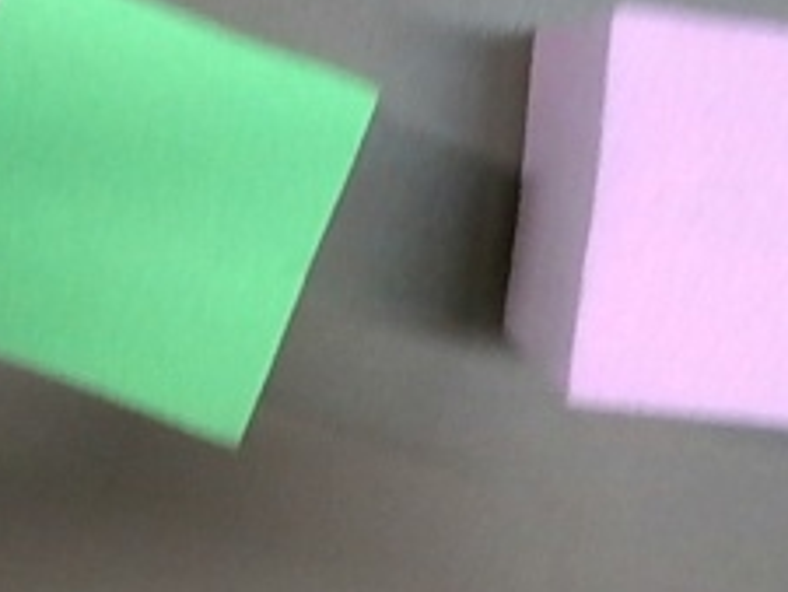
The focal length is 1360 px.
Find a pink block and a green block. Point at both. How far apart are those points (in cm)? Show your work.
Pink block: at (754, 194), depth ≈ 19.3 cm
Green block: at (138, 169), depth ≈ 19.3 cm
Gap in the image plane ≈ 8.8 cm
Depth gap = 19.3 - 19.3 = 0.0 cm
Straight-line distance = sqrt(gap in the image plane^2 + depth gap^2) = sqrt(8.8^2 + 0.0^2) = 8.8 cm
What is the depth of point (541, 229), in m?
0.234
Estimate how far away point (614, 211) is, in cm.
19.4
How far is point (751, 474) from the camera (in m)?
0.261
